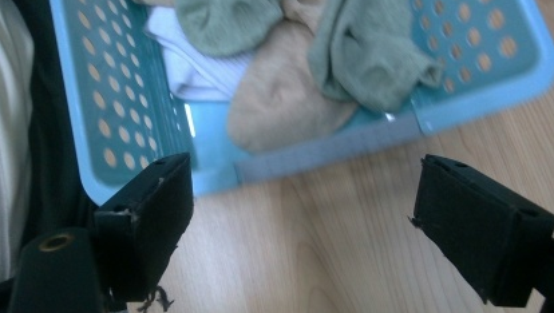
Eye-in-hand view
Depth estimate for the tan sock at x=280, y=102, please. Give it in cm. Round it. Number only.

18

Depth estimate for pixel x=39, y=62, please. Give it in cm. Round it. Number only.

23

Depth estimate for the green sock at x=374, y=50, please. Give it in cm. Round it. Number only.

18

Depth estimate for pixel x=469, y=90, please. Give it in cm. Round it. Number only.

17

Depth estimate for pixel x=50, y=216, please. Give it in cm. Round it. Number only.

24

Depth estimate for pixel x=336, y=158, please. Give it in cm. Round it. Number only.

12

